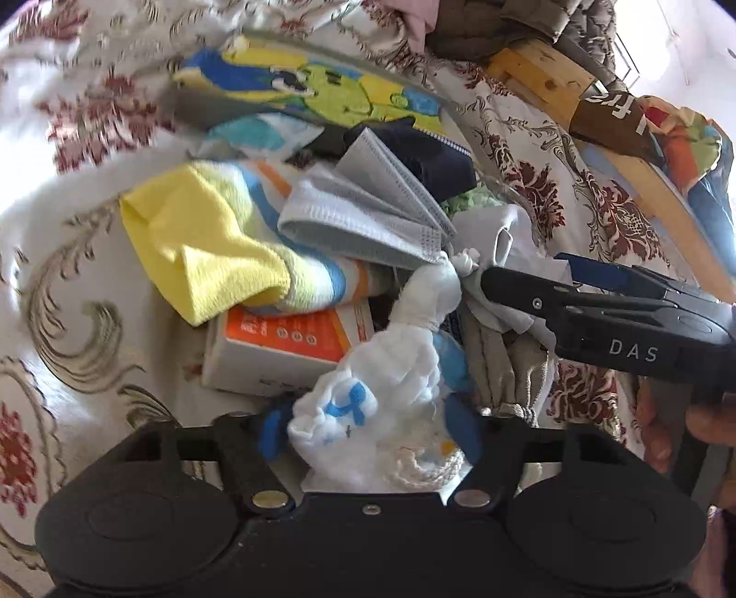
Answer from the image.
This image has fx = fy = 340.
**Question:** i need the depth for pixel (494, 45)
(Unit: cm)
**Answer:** 57.0cm

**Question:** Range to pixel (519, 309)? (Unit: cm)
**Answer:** 15.8cm

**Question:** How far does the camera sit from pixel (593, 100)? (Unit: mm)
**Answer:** 457mm

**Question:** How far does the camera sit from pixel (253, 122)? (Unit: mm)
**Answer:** 222mm

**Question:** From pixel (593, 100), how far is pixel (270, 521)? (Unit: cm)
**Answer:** 75.0cm

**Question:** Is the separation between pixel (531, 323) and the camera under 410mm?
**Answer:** Yes

